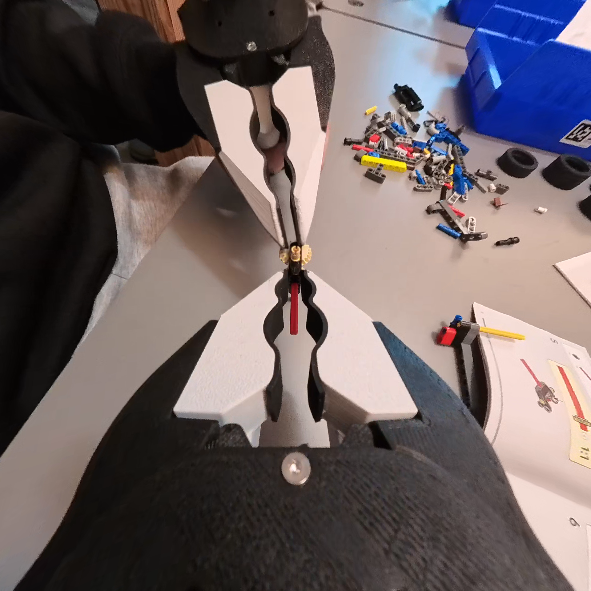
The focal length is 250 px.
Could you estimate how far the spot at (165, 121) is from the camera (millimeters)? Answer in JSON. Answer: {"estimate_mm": 242}
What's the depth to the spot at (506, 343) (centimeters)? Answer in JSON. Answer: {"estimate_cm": 20.3}
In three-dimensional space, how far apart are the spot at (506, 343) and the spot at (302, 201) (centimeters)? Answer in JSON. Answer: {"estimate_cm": 20.2}
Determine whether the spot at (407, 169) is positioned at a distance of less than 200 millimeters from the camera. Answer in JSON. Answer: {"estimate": false}
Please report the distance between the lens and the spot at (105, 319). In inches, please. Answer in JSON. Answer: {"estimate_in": 7.2}
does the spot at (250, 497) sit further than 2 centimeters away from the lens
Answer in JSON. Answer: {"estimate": true}
